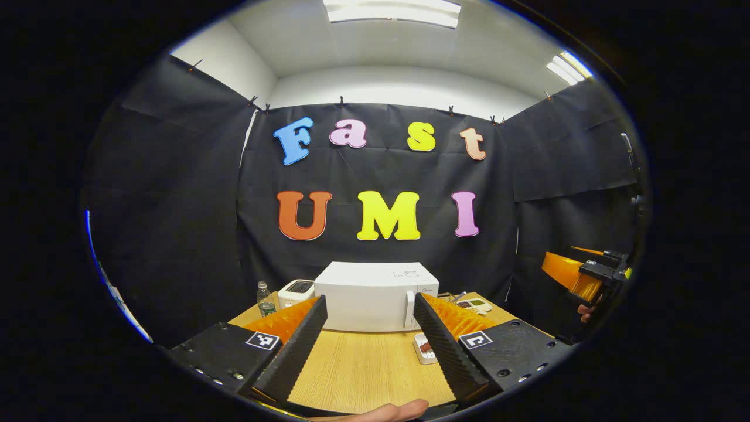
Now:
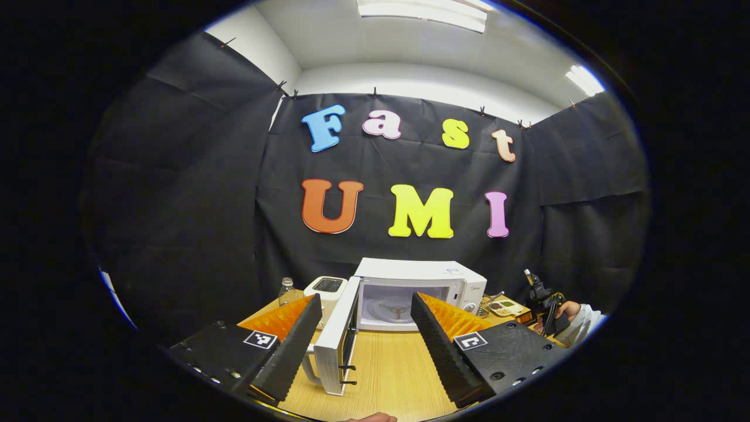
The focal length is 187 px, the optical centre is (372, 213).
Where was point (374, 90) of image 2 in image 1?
[340, 99]
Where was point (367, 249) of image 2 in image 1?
[339, 253]
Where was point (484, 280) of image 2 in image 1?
[436, 282]
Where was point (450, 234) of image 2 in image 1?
[417, 236]
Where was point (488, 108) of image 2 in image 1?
[457, 107]
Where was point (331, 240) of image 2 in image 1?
[306, 246]
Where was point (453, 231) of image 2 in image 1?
[420, 232]
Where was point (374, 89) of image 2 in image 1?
[340, 98]
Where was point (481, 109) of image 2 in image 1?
[450, 108]
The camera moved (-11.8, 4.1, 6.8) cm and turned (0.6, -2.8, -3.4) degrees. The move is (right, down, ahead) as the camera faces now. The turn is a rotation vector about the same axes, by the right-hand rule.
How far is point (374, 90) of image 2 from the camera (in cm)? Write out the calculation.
Match in image 1: (340, 99)
Lens distortion: too large to triangulate
Estimated depth ≈ 99.7 cm
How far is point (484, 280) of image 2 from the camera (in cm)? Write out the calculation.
Match in image 1: (436, 282)
Lens distortion: too large to triangulate
Estimated depth ≈ 43.4 cm
